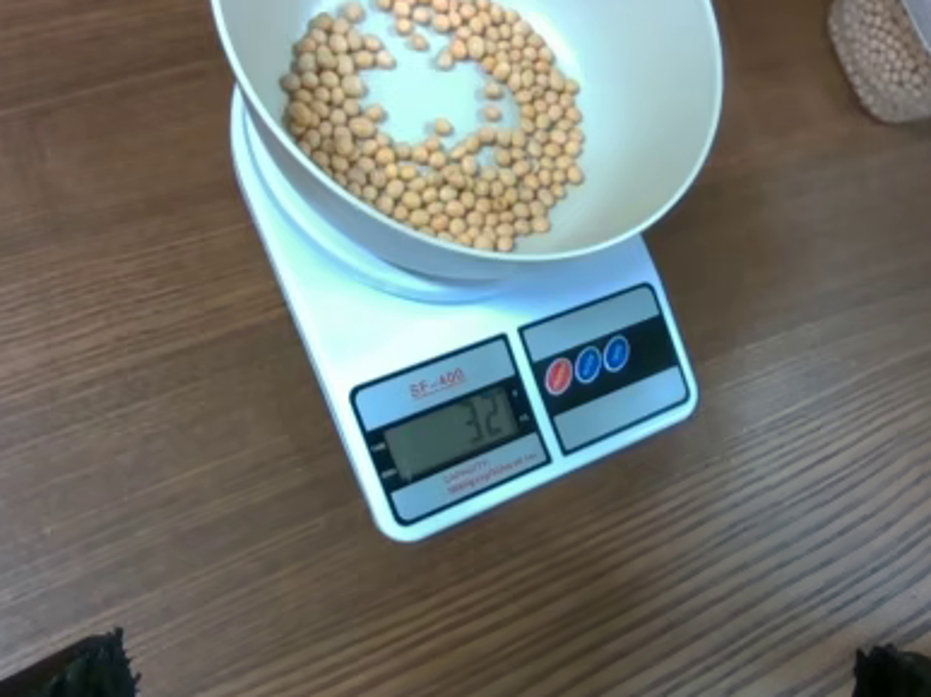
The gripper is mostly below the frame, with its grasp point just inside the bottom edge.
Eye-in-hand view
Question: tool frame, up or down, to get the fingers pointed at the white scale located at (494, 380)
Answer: Down.

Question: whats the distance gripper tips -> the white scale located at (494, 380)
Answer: 218 millimetres.

